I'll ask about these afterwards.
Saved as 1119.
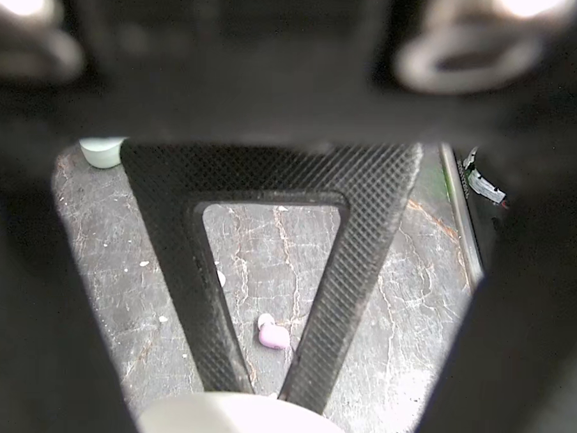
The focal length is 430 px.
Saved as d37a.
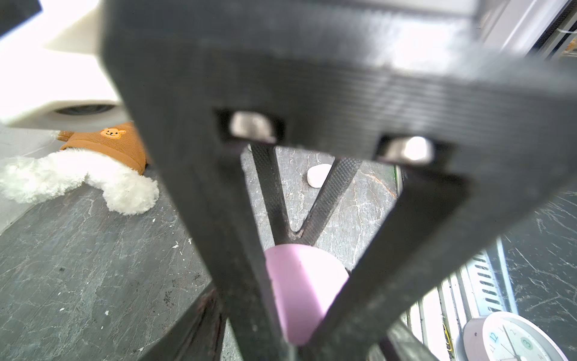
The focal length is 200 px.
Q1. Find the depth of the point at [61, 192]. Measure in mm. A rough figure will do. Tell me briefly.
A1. Maybe 327 millimeters.

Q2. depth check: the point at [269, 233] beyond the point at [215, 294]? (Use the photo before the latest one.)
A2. Yes

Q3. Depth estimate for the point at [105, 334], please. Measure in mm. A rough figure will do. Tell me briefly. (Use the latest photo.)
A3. Depth: 274 millimeters.

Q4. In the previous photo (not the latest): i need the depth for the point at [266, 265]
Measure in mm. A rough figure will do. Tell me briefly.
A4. 346 millimeters.

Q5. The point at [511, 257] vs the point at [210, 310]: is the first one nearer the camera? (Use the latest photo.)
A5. No

